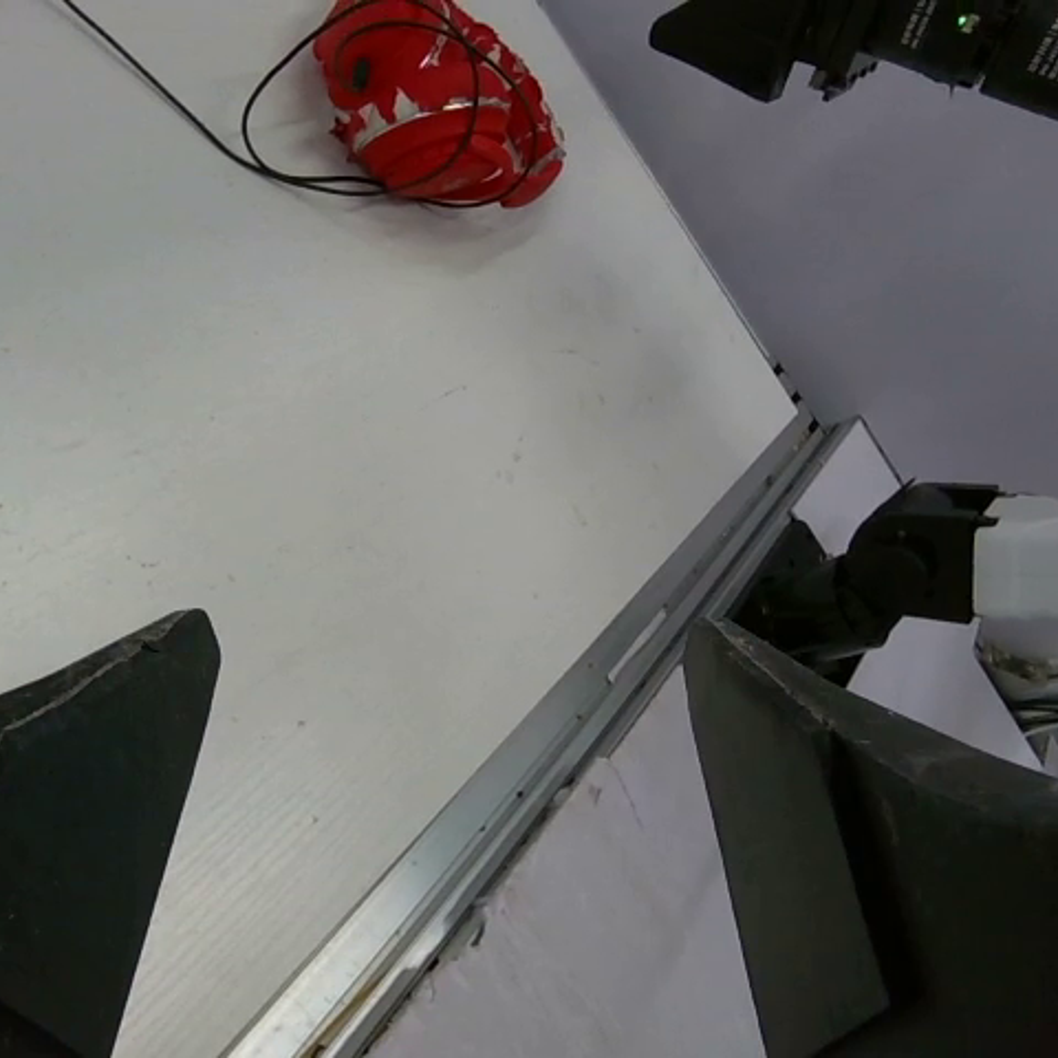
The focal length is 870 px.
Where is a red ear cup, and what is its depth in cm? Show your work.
Location: (402, 82)
Opposite edges: (333, 103), (545, 103)
Apparent size = 545 - 333 = 212 px
True size ≈ 11.6 cm
Depth = focal length · true size / apparent size = 870 · 11.6 / 212 = 47.6 cm
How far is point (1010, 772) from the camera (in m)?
0.080
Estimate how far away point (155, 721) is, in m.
0.126
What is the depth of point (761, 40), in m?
0.404
